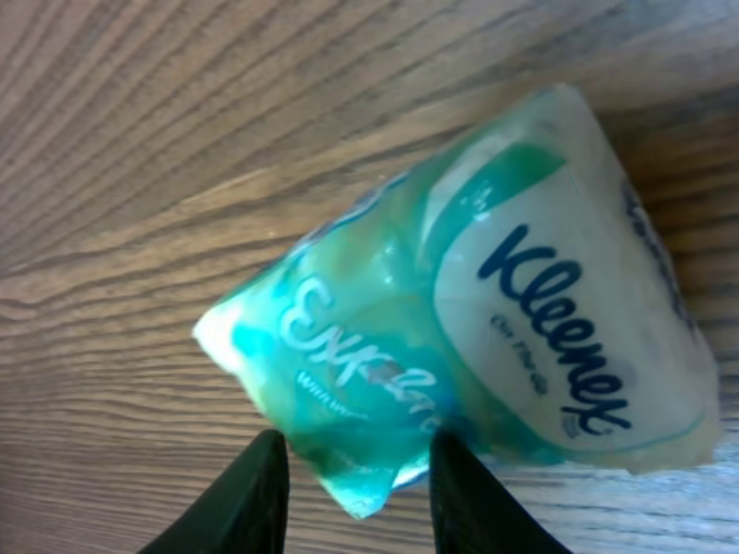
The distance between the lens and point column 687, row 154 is 8.1 cm.
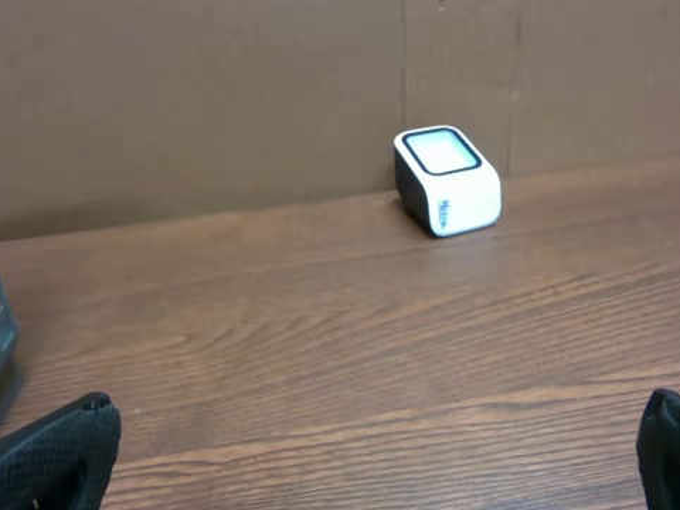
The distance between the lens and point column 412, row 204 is 53.3 cm.
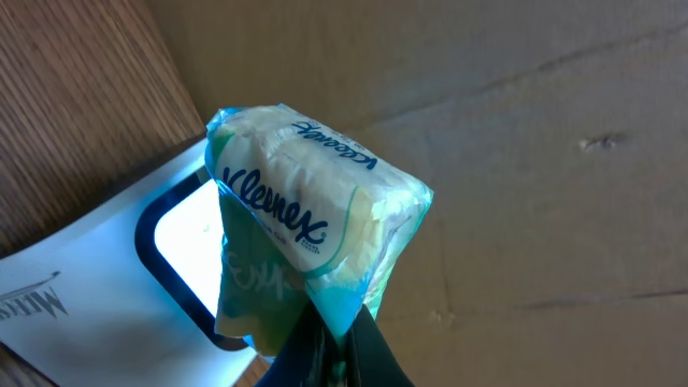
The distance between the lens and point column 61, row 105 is 16.4 cm.
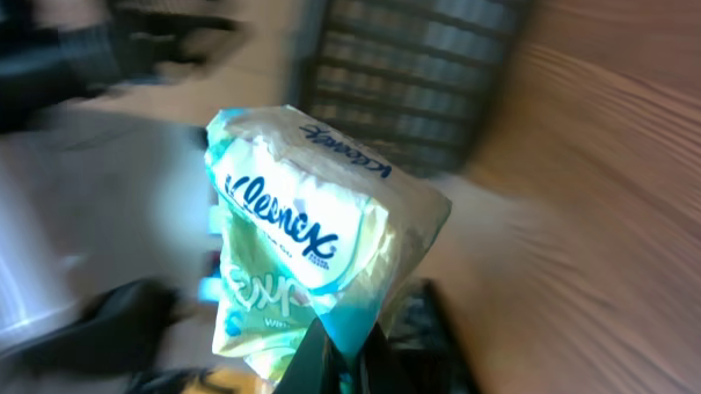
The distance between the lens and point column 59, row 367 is 32.2 cm.
